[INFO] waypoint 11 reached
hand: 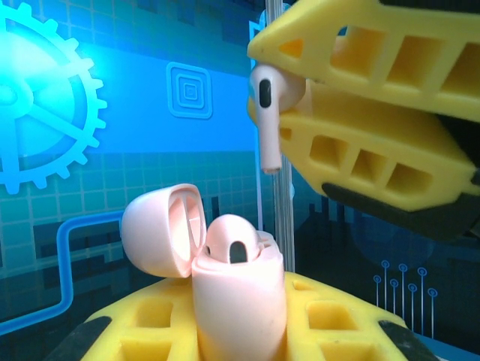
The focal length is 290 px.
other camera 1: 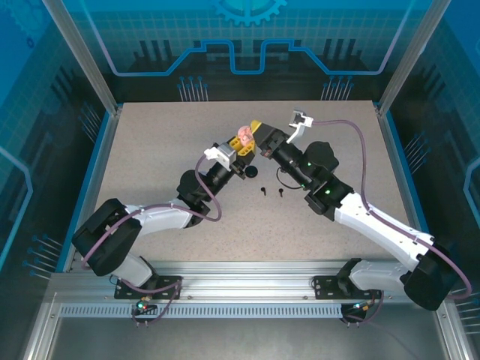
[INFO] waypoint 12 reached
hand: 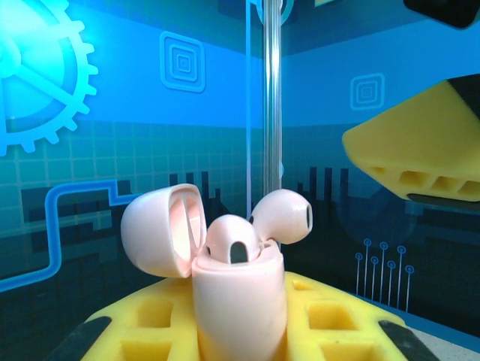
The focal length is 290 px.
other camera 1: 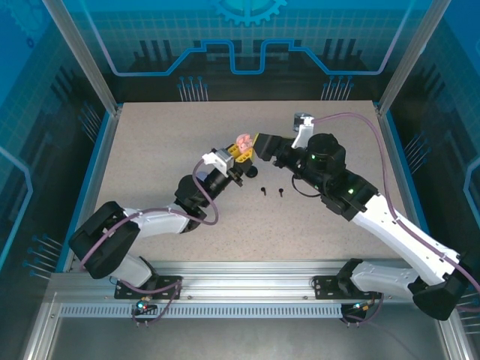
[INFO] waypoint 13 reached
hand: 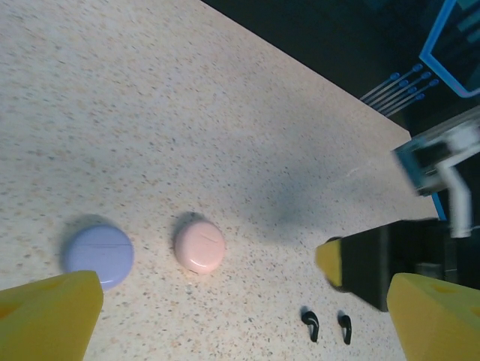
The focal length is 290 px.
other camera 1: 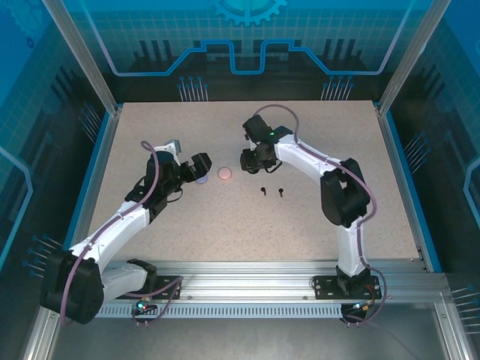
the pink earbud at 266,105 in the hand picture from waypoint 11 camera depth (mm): 76
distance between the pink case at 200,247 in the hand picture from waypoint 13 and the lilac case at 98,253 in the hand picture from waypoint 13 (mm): 85
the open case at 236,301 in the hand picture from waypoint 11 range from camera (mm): 55
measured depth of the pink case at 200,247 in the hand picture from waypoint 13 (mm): 264
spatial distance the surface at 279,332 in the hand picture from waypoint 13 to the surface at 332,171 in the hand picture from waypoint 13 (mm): 274
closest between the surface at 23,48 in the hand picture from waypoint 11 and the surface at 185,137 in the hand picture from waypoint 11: surface at 23,48 in the hand picture from waypoint 11
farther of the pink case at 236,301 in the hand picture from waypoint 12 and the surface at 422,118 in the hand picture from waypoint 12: surface at 422,118 in the hand picture from waypoint 12
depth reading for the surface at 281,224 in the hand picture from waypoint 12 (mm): 77
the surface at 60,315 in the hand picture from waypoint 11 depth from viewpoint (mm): 471
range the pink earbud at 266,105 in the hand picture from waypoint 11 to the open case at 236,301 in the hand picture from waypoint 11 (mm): 48
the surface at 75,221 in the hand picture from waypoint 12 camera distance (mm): 503
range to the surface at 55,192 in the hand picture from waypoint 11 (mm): 469
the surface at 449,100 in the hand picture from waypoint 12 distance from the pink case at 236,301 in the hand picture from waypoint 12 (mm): 133
